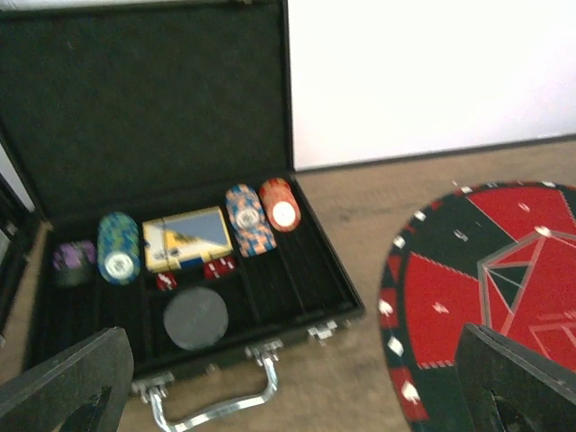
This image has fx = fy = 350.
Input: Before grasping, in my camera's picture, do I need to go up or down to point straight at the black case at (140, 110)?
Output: Up
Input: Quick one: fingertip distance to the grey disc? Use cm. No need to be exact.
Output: Around 27 cm
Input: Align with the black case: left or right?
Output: Left
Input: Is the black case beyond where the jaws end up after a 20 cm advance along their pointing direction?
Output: Yes
